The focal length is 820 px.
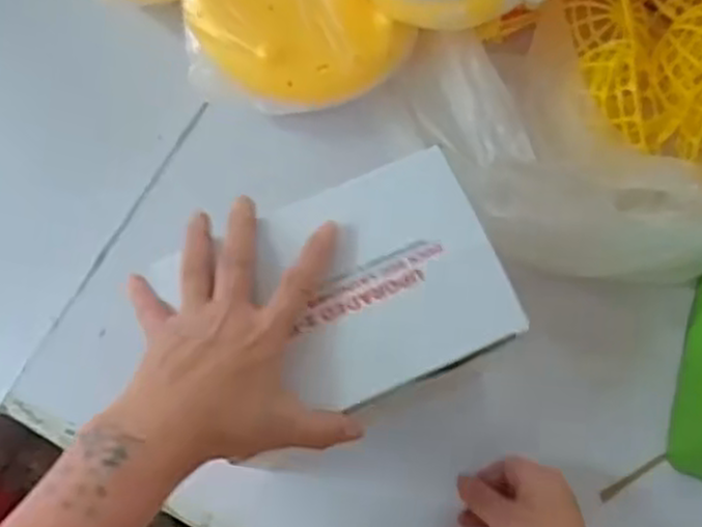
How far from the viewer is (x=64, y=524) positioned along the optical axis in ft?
1.18

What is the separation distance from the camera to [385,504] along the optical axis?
648mm

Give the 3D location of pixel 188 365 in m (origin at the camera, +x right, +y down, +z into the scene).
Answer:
(-0.084, 0.054, 0.428)

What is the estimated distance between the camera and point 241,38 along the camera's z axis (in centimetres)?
64.1

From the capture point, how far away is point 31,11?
42.71 inches

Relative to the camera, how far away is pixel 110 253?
709mm

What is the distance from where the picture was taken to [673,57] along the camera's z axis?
0.67 m

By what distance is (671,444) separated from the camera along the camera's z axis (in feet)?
2.15

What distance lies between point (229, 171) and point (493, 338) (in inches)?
12.28

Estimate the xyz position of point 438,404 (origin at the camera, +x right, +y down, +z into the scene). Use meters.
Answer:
(0.072, 0.116, 0.662)

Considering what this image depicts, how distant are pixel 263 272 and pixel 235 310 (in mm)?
38

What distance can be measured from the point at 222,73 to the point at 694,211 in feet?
1.28

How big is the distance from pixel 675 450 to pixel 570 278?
0.538 ft

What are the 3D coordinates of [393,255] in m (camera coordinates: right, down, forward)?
(0.026, -0.004, 0.496)

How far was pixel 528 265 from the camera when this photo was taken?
68.0 cm

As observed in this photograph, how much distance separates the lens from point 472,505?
595 mm

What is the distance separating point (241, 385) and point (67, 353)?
1.037 ft
